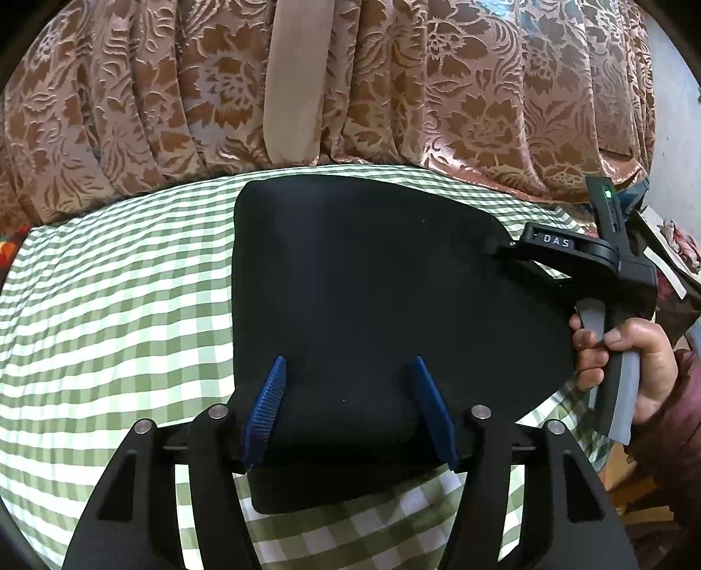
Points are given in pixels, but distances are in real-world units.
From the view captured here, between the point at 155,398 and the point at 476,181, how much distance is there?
0.638 meters

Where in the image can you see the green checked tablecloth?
(110, 307)

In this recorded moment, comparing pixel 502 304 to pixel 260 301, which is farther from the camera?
pixel 502 304

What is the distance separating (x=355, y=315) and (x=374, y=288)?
0.026 metres

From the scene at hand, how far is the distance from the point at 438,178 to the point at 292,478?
546 millimetres

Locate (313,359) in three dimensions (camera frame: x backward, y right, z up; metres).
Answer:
(-0.133, -0.019, -0.034)

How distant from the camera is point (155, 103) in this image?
0.241 metres

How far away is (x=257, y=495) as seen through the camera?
97mm

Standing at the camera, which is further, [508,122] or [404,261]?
[508,122]

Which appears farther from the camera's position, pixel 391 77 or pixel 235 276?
pixel 391 77

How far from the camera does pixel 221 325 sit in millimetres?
197

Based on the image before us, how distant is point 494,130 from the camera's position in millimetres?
413

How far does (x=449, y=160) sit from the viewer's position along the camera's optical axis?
0.502 meters

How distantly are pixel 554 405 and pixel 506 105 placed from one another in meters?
0.506

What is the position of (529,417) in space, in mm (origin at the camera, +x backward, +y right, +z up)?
(-159, 138, -96)

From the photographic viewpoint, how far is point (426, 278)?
19.0 cm

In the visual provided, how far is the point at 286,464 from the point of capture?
0.102 meters

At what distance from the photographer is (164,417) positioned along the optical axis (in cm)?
13.5
